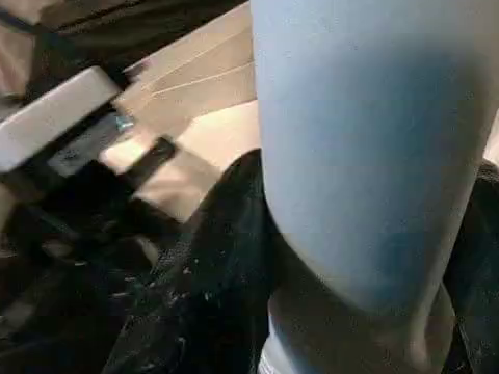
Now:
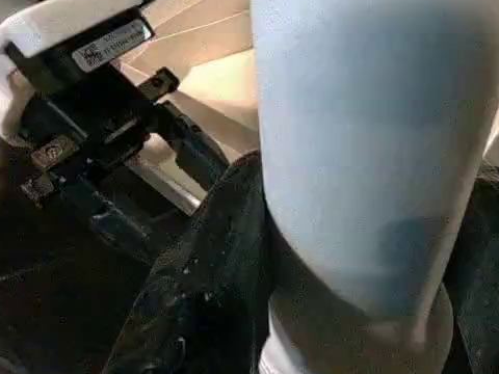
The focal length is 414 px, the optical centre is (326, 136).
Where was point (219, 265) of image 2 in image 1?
on the gripper
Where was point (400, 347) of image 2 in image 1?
on the gripper
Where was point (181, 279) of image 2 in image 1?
on the gripper
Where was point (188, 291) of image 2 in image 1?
on the gripper
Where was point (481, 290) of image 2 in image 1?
on the gripper
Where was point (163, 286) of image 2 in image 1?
on the gripper
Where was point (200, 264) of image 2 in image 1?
on the gripper
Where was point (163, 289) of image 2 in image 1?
on the gripper
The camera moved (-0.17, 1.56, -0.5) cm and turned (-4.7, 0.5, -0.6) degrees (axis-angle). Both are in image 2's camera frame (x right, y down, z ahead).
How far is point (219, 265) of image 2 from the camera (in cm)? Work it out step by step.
Match in image 1: it moves with the camera, so can't triangulate
Estimated depth ≈ 6.4 cm
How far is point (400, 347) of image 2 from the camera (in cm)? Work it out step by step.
Match in image 1: it moves with the camera, so can't triangulate
Estimated depth ≈ 9.1 cm
